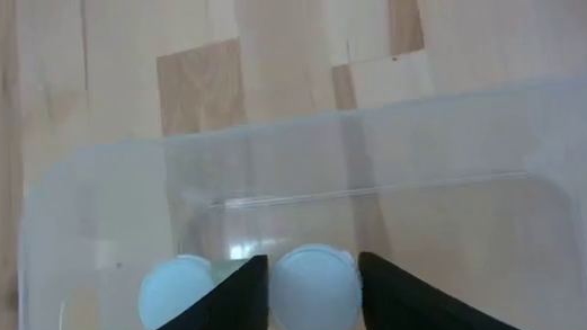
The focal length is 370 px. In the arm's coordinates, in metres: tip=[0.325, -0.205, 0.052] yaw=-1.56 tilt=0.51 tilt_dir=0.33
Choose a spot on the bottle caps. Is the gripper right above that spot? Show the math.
Bottle caps: pixel (316, 294)
Where the gripper would land: (311, 270)
Error right in the image ~ 0.002 m
Error up in the image ~ -0.006 m
Image right, in the arm's axes = (cos(yaw), sin(yaw)) = (cos(-1.56), sin(-1.56)) = (0.011, -1.000)
Image up, in the arm's axes = (-sin(yaw), cos(yaw)) = (1.000, 0.011)
Move = error right * image right + error up * image up = 0.002 * (0.011, -1.000) + (-0.006) * (1.000, 0.011) = (-0.006, -0.002) m
Target = tip + move = (0.325, -0.205) + (-0.006, -0.002) = (0.319, -0.207) m
Length of the move = sqrt((-0.006)**2 + (-0.002)**2) = 0.006 m
Lined up (within 0.02 m)? 0.006 < 0.02, so yes
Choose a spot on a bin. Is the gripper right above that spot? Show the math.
Bin: pixel (455, 146)
Where the gripper would land: (311, 270)
Error right in the image ~ 0.060 m
Error up in the image ~ 0.052 m
Image right, in the arm's axes = (cos(yaw), sin(yaw)) = (cos(-1.56), sin(-1.56)) = (0.011, -1.000)
Image up, in the arm's axes = (-sin(yaw), cos(yaw)) = (1.000, 0.011)
Move = error right * image right + error up * image up = 0.060 * (0.011, -1.000) + 0.052 * (1.000, 0.011) = (0.053, -0.059) m
Target = tip + move = (0.325, -0.205) + (0.053, -0.059) = (0.378, -0.264) m
Length of the move = sqrt(0.053**2 + (-0.059)**2) = 0.079 m
Lined up (within 0.02 m)? 0.079 >= 0.02, so no
